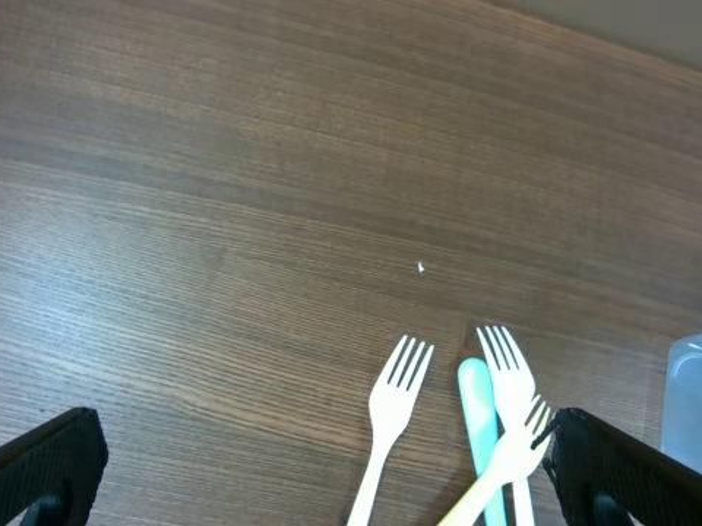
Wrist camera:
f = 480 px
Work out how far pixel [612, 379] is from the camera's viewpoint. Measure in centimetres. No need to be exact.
32 centimetres.
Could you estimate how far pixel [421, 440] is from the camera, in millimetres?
287 millimetres.
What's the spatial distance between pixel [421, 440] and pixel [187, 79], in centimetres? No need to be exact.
29 centimetres.
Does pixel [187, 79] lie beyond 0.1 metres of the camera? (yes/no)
Yes.
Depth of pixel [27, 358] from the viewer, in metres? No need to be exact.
0.26 metres.
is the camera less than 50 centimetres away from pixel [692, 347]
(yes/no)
Yes.
